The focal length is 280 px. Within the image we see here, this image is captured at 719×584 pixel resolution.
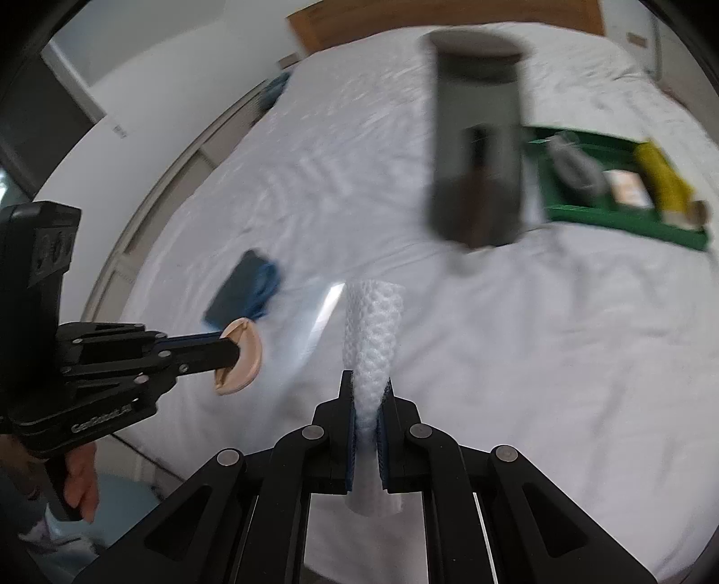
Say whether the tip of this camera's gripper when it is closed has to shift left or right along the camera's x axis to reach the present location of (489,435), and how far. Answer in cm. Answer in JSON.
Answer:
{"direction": "right", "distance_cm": 10.2}

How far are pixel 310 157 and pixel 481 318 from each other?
472 millimetres

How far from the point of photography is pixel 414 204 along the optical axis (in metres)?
0.355

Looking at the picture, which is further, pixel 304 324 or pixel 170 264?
pixel 170 264

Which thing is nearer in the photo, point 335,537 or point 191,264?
point 335,537

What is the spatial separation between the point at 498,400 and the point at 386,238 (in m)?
0.227

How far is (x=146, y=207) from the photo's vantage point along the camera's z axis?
3.347 feet

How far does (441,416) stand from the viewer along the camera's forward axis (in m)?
0.225

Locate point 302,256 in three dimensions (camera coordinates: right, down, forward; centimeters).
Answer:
(-8.5, -6.7, 37.9)

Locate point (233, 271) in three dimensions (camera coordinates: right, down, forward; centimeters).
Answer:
(-17.5, -4.6, 34.8)

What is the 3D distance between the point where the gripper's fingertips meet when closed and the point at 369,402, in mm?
39

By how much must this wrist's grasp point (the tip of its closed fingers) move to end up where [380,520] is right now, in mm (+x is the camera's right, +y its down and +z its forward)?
(12, 152, 66)

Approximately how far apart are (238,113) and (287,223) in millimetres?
1611

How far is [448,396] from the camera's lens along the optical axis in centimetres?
23.2

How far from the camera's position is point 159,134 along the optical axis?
94.3 cm

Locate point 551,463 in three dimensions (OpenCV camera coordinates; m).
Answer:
(0.151, 0.128, 0.166)

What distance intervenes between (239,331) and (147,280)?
2.241 ft

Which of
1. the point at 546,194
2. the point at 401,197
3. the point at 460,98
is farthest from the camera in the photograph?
the point at 401,197

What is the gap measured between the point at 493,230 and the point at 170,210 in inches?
60.49

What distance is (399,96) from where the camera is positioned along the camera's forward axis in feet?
1.845

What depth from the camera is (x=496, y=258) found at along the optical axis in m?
0.277

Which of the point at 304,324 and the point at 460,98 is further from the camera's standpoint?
the point at 304,324

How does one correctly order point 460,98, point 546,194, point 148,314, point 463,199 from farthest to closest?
point 148,314
point 546,194
point 463,199
point 460,98

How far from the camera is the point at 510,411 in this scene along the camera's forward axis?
20.4cm

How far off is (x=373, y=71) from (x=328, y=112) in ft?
1.169

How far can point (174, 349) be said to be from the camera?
0.102 m

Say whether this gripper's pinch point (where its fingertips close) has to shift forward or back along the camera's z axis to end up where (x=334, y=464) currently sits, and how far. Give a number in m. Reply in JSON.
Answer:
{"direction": "back", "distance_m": 0.067}
